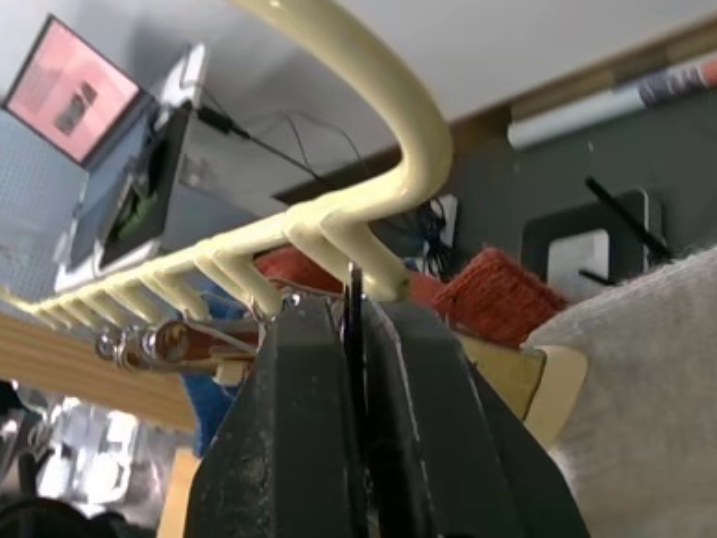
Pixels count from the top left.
(1) So how far away from us is the spot at 194,178 in this picture in cm? Digits only.
Solution: 116.9
(2) Is the spot at 664,76 less than 60 cm away from where the picture was taken? Yes or no?
Solution: no
(3) More than 16 cm between the camera and the spot at 291,378? Yes or no?
Solution: no
(4) Range to the spot at 196,183 in cm? Digits only.
Solution: 117.1
(5) Estimate the camera's range to the spot at 39,381. (in cm) Digits only.
Solution: 54.1
(6) From this vantage point, how far off is the spot at 191,193 in cm? Digits only.
Solution: 111.4
(7) Say how far the spot at 39,381 is from the spot at 196,183. (in cm) Digits only.
Solution: 67.0
(8) Please tell me the depth of the spot at 185,189 as seen from the camera. (in cm) Digits only.
Solution: 111.4
